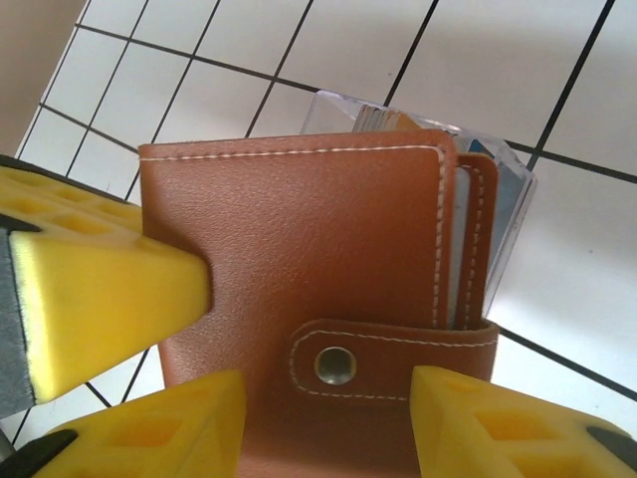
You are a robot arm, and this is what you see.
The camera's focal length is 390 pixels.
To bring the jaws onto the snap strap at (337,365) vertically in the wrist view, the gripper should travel 0.005 metres up.
